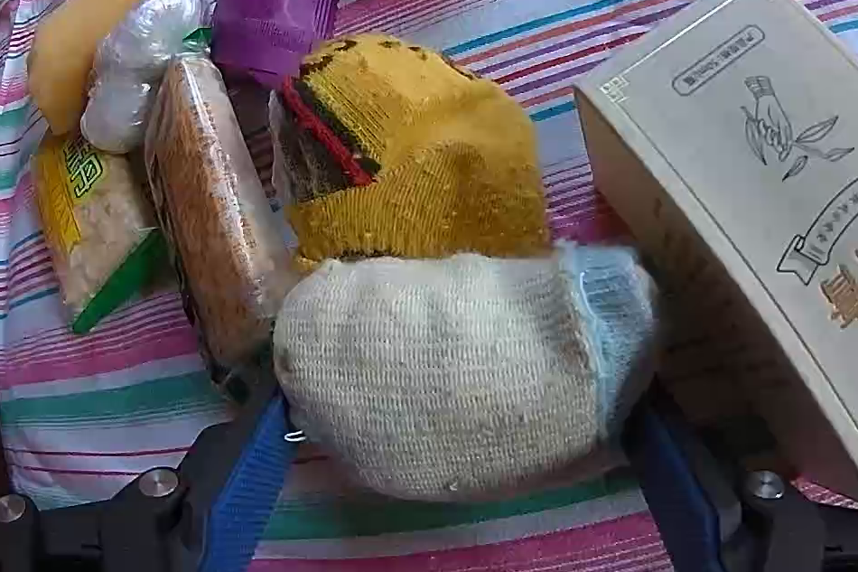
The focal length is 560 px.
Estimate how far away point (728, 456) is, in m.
0.08
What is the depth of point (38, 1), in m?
0.29
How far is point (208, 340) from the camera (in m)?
0.14
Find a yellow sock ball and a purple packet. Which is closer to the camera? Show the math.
Yellow sock ball: pixel (418, 152), depth ≈ 11.8 cm
Purple packet: pixel (278, 16), depth ≈ 15.3 cm
Depths: 11.8 < 15.3
Closer: yellow sock ball
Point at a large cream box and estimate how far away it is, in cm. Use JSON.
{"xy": [806, 224], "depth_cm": 7.8}
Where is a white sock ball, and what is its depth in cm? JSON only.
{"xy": [454, 351], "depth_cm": 9.3}
